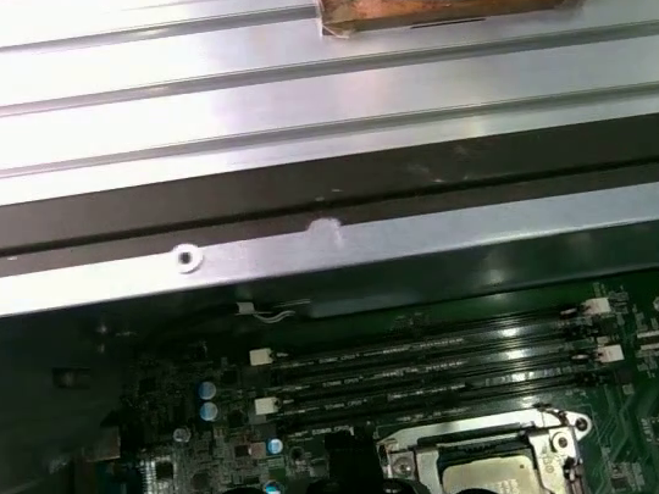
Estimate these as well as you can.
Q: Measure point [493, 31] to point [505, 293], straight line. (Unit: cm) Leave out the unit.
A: 16.0
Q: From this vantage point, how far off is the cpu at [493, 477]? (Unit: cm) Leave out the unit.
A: 19.9
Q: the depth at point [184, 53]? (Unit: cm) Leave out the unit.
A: 28.2
